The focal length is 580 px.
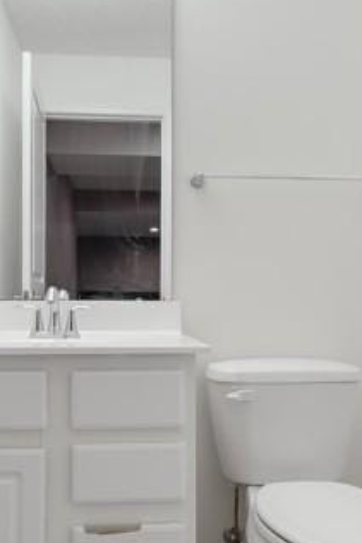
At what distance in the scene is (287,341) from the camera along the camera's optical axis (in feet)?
6.10

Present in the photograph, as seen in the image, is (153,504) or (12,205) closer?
(153,504)

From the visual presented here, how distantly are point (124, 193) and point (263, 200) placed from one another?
0.44m

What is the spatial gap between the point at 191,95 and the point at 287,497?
1.23 meters

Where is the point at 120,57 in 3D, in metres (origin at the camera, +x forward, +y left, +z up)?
(1.84, 0.19, 0.66)

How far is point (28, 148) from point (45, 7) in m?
0.44

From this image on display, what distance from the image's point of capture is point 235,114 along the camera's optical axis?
1.90m

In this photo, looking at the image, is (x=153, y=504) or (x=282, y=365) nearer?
(x=153, y=504)

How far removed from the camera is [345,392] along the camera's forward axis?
1.62 meters

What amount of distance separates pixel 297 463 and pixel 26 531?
776 mm

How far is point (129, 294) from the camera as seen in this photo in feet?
5.91

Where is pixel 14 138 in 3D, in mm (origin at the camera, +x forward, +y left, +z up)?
(1773, 512, 401)

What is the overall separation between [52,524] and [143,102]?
126cm

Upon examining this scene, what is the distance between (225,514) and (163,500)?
679mm

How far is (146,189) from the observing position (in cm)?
183

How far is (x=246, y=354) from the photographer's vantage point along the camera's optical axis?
1.84 meters

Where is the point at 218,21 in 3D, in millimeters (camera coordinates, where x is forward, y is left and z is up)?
(1908, -114, 786)

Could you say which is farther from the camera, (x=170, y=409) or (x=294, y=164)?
(x=294, y=164)

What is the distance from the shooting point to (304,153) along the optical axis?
1915mm

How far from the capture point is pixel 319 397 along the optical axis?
160cm

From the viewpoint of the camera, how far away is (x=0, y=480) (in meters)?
1.17
